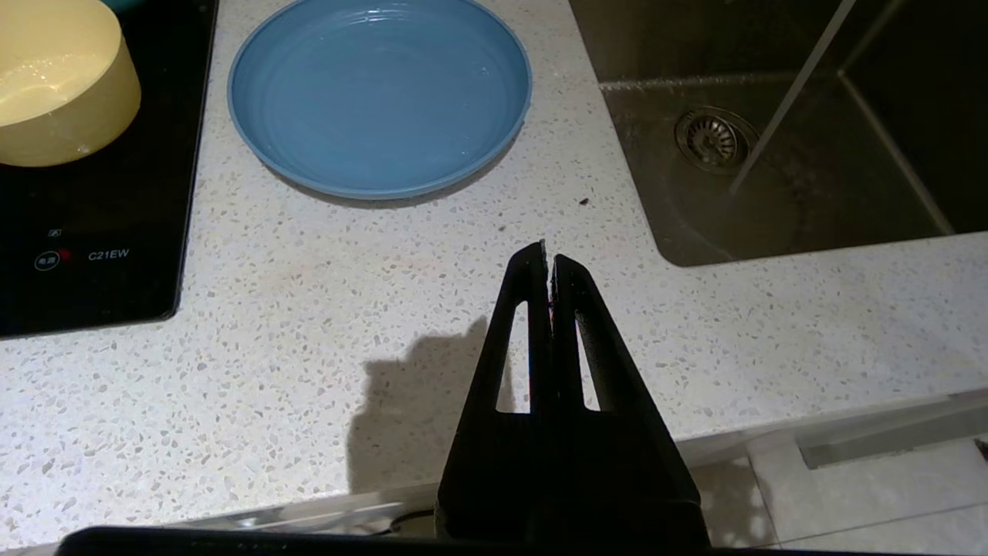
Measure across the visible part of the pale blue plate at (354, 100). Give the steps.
Physical size ≈ 19.7 cm
Edges: (228, 100), (530, 100)
Size in pixels = 530 - 228 = 302 px
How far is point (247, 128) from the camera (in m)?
0.317
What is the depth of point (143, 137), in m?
0.332
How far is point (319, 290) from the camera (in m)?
0.295
